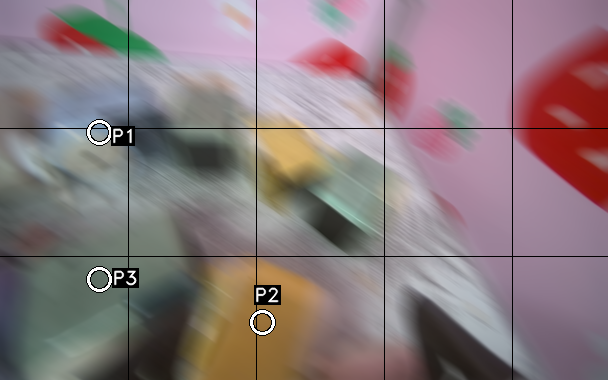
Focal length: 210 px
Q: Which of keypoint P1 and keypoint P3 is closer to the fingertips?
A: Keypoint P3.
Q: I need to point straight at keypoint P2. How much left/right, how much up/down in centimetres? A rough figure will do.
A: Left: 2 cm, then down: 4 cm.
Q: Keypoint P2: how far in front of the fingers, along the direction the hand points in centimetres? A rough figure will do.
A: 2 cm.
